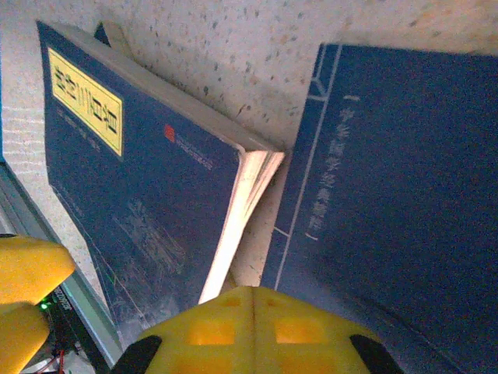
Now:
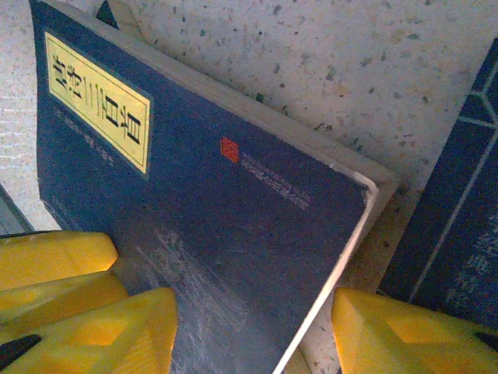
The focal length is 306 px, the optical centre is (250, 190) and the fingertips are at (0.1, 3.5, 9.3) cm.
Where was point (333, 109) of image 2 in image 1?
[250, 93]
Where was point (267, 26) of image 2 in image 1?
[209, 37]
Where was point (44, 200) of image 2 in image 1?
[51, 184]
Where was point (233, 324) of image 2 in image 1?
[176, 267]
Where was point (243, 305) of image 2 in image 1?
[182, 250]
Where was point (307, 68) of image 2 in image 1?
[234, 66]
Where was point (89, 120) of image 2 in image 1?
[81, 116]
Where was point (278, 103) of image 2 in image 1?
[217, 92]
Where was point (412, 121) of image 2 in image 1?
[295, 97]
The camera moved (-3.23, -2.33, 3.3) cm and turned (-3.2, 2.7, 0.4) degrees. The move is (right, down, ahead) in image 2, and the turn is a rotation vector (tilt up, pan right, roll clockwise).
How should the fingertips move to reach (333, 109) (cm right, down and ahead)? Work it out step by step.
Same point in image 1: (250, 93)
Lens distortion: small
Corrected for the turn = (250, 93) rotated by (3.2, -2.7, -0.4) degrees = (235, 74)
Shift in x = 235 - 333 = -98 px
Pixels from centre = 235 - 250 = -15 px
Depth = (focal length * move right - pixels from centre * move ahead) / shift = (306 * (-3.23) - (-15) * 3.3) / (-98) = (-988.38 - (-49.5)) / (-98) = -938.88 / (-98) = 9.6 cm
Right of the camera = (x - centre x) * depth / focal length = (333 - 250) * 9.6 / 306 = 2.6 cm
Down from the camera = (y - centre y) * depth / focal length = (109 - 190) * 9.6 / 306 = -2.5 cm
Offset = (right, down, depth) - fingertips = (2.6, -2.5, 9.6) - (0.1, 3.5, 9.3) = (2.5, -6.0, 0.3) cm
Between the fingers? no
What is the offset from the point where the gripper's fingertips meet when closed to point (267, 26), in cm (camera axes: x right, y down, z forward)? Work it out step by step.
Same point in image 1: (209, 37)
Lens distortion: small
Corrected for the turn = (209, 37) rotated by (3.2, -2.7, -0.4) degrees = (192, 14)
Shift in x = 192 - 267 = -75 px
Pixels from centre = 192 - 250 = -58 px
Depth = (focal length * move right - pixels from centre * move ahead) / shift = (306 * (-3.23) - (-58) * 3.3) / (-75) = (-988.38 - (-191.4)) / (-75) = -796.98 / (-75) = 10.6 cm
Right of the camera = (x - centre x) * depth / focal length = (267 - 250) * 10.6 / 306 = 0.6 cm
Down from the camera = (y - centre y) * depth / focal length = (26 - 190) * 10.6 / 306 = -5.7 cm
Offset = (right, down, depth) - fingertips = (0.6, -5.7, 10.6) - (0.1, 3.5, 9.3) = (0.5, -9.2, 1.3) cm
Between the fingers? no
